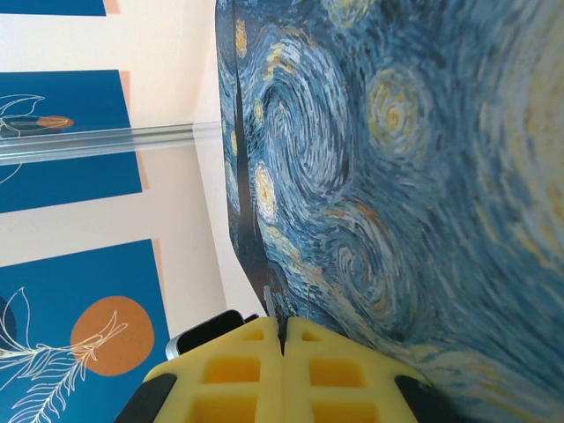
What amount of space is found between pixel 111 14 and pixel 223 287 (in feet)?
1.717

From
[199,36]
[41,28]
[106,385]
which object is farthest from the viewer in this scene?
[106,385]

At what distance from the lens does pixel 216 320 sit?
0.653 feet

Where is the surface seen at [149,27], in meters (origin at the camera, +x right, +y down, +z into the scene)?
(-0.174, -0.245, 0.457)

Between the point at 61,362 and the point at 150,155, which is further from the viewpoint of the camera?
the point at 150,155

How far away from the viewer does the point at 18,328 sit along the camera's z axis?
0.674 m

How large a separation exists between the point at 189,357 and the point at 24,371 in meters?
0.817

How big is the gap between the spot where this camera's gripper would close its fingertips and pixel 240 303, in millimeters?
533

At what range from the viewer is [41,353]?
68.0cm

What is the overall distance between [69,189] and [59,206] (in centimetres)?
4.2

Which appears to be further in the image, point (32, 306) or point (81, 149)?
point (81, 149)

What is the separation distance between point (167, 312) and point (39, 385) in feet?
0.880

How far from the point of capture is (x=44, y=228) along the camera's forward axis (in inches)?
28.18

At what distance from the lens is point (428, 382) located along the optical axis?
0.061m

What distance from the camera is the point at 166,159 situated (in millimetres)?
818

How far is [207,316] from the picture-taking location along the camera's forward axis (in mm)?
792

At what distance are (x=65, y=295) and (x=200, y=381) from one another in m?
0.788

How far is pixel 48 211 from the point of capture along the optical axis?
0.723 meters

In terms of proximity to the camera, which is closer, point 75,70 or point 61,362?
point 75,70

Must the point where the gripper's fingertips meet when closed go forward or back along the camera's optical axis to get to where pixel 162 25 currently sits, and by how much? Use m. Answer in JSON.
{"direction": "forward", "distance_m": 0.365}

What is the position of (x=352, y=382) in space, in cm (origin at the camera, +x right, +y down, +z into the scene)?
(1.5, 3.6, 7.3)

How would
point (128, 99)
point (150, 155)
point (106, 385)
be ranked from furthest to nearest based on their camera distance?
point (150, 155)
point (106, 385)
point (128, 99)

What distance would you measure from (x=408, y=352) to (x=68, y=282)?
80.5 centimetres

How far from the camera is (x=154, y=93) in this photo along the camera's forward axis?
25.11 inches

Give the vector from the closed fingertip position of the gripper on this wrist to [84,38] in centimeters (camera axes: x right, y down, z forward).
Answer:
(-25.9, -26.1, 35.7)

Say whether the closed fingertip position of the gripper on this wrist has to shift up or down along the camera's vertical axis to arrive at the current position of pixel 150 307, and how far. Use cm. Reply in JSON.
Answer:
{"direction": "down", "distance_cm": 17.8}

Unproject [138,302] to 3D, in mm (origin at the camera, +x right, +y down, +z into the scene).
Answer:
(-308, 199, 750)
